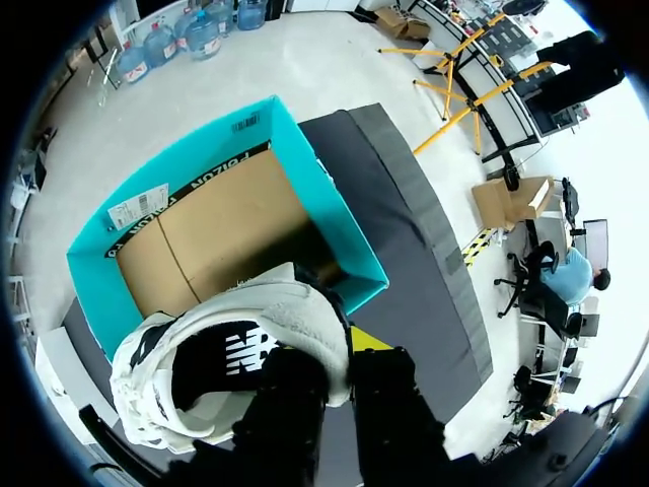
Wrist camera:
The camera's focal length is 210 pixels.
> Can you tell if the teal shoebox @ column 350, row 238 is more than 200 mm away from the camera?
yes
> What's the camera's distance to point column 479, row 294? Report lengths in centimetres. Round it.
157 cm
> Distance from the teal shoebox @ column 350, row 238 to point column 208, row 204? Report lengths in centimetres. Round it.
26 cm
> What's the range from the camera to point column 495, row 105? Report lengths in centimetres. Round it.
149 cm
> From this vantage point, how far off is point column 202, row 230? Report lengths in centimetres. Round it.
31 cm
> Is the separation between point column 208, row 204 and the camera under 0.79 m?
yes
